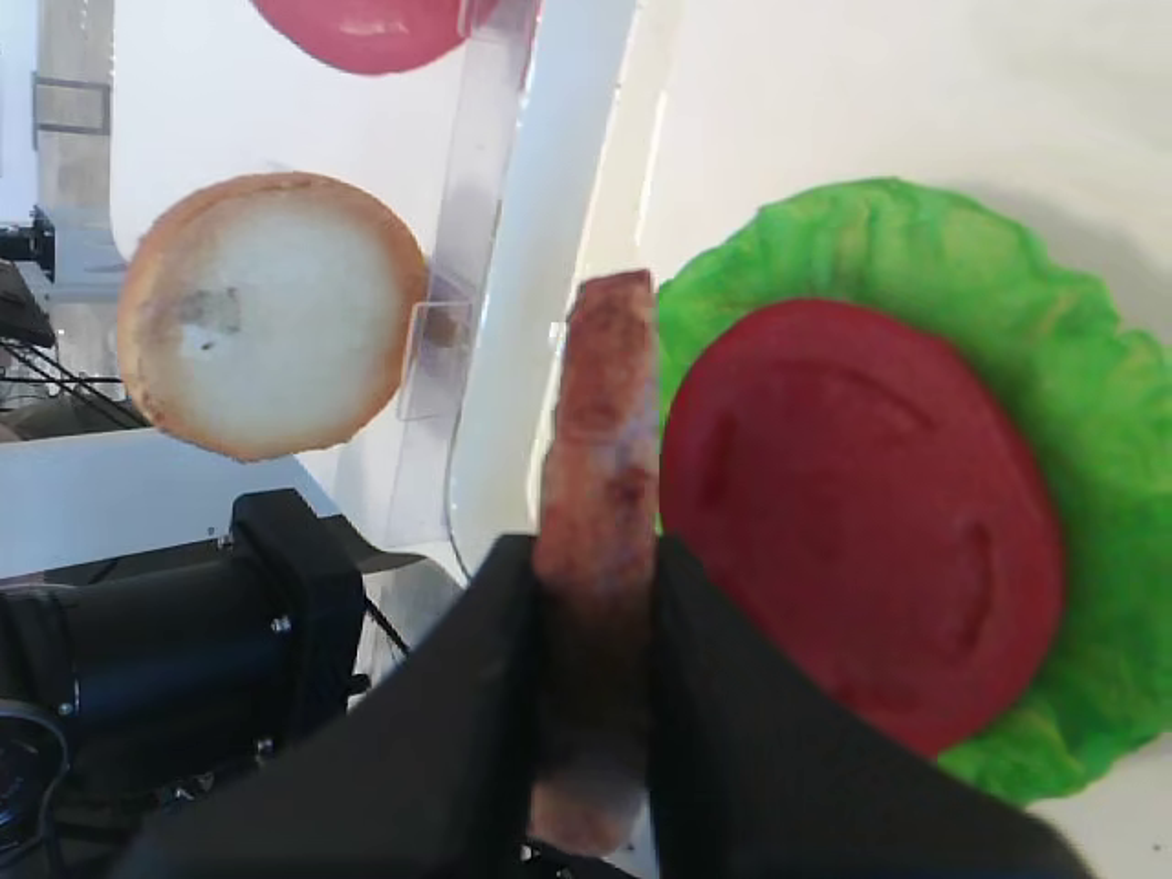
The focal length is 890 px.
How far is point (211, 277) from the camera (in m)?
0.258
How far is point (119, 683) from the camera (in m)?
0.377
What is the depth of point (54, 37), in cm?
262.2
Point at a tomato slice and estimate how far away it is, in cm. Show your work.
Position in the image: (852, 486)
Opposite edges: (713, 346), (1036, 669)
Size in the image = sqrt((1036 - 713)**2 + (669 - 346)**2) = 457 px
Physical size ~ 8.1 cm
Distance = focal length * physical size / size in the image = 890 * 8.1 / 457 = 15.8 cm
